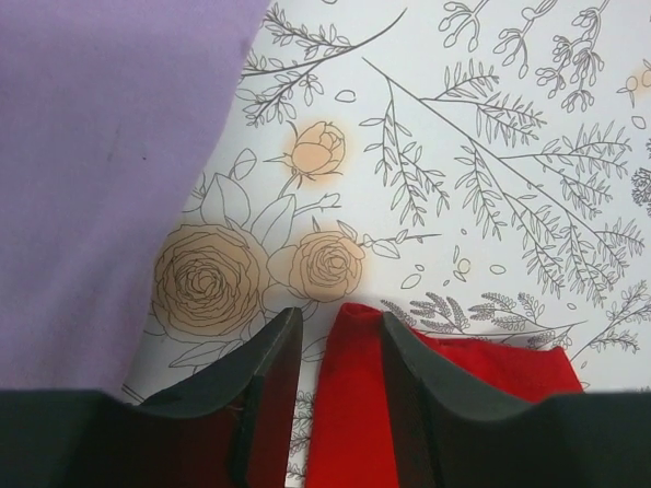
Operator: What sign is the lilac cloth @ column 117, row 88's horizontal offset from centre if rightward counts as positive, negative or positive?
Robot: negative
Operator: Would the lilac cloth @ column 117, row 88 be cut away before the middle if you cropped the photo bit by bit from its left side?
Robot: yes
